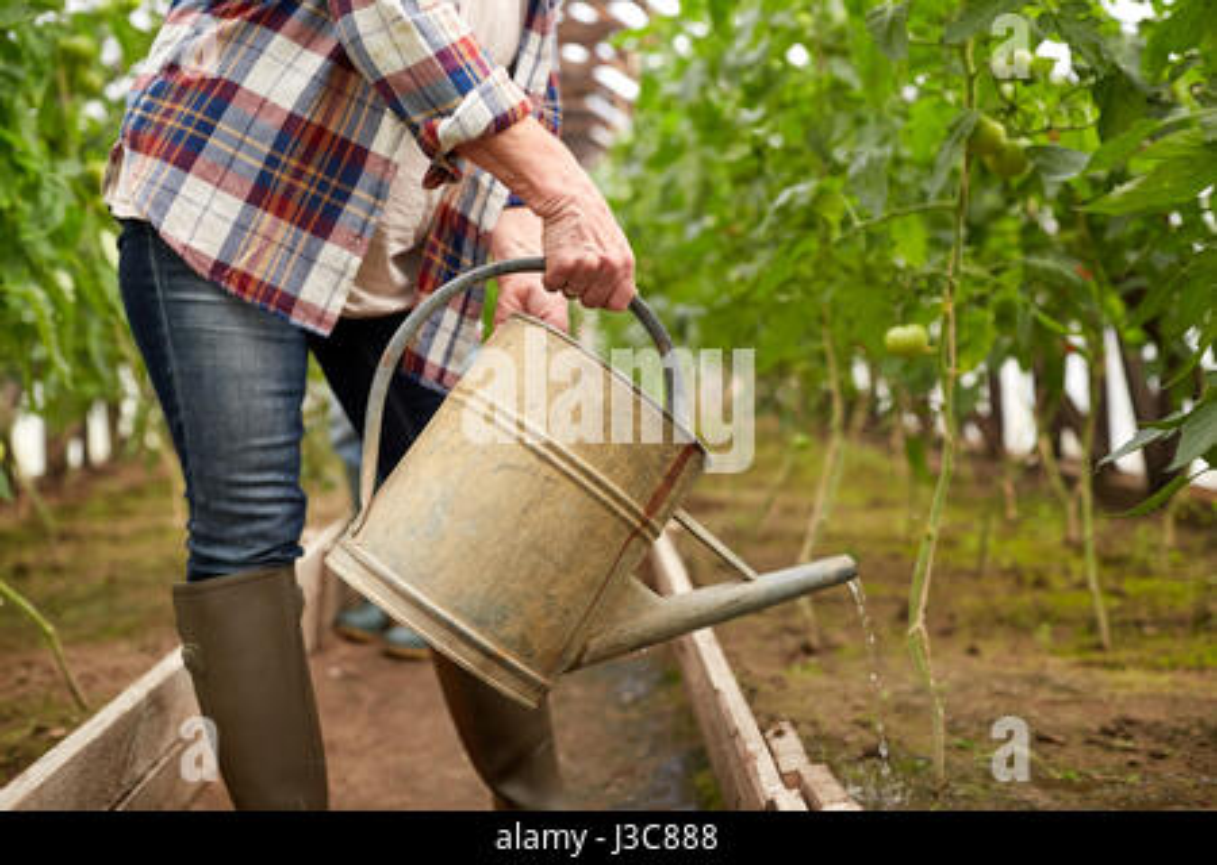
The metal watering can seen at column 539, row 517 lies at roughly 183.4 centimeters from the camera.
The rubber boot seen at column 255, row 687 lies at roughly 203.2 centimeters from the camera.
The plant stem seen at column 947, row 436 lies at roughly 226.6 centimeters from the camera.
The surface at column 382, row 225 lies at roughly 210.2 centimeters from the camera.
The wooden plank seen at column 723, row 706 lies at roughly 248.1 centimeters from the camera.
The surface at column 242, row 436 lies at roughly 198.6 centimeters from the camera.
